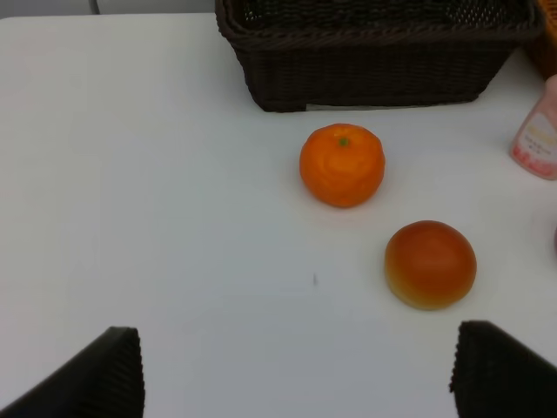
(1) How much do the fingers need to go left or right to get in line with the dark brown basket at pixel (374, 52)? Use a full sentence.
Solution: Lining my fingers up with the dark brown basket takes a sideways move of 7.5 cm to the right.
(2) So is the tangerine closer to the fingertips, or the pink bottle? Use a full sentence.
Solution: Between the tangerine and the pink bottle, the end effector is closest to the tangerine.
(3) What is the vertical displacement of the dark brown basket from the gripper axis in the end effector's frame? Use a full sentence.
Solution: In the end effector frame, the vertical misalignment between the approach axis and the dark brown basket is 2.5 cm up.
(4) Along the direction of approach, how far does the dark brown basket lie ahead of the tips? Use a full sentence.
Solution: The fingertips would come level with the dark brown basket after a forward move of 35.7 cm.
